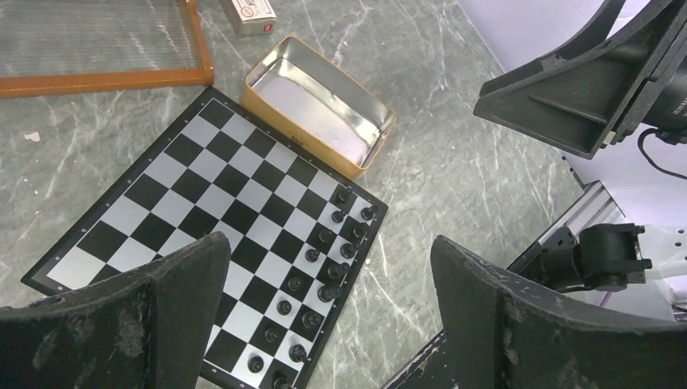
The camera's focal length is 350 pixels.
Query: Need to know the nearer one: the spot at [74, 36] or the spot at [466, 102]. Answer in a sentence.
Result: The spot at [74, 36] is closest.
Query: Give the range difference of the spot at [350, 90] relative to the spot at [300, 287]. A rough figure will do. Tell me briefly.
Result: 11 cm farther.
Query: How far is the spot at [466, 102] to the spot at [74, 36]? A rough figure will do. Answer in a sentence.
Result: I'd say 60 cm.
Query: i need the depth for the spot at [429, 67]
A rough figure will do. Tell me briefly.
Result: Approximately 64 cm.
